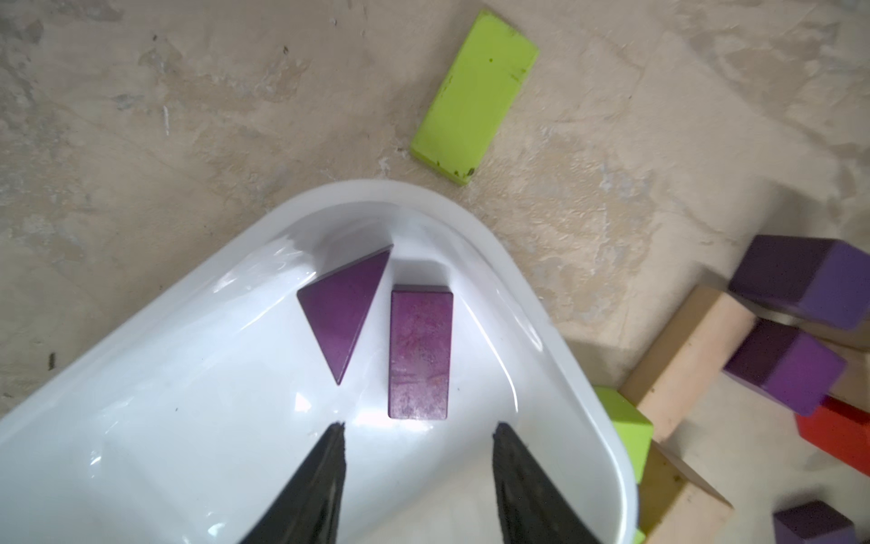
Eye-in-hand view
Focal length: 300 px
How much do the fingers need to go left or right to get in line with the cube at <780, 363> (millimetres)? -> Approximately 159 millimetres to the right.
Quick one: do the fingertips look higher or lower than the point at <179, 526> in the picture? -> In the picture, the fingertips appear higher than the point at <179, 526>.
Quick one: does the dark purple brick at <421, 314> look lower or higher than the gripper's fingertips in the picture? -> In the picture, the dark purple brick at <421, 314> appears higher than the gripper's fingertips.
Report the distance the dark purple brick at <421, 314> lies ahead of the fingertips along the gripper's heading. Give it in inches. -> 2.0 inches ahead.
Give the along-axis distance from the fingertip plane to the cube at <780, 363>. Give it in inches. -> Estimated 1.5 inches.
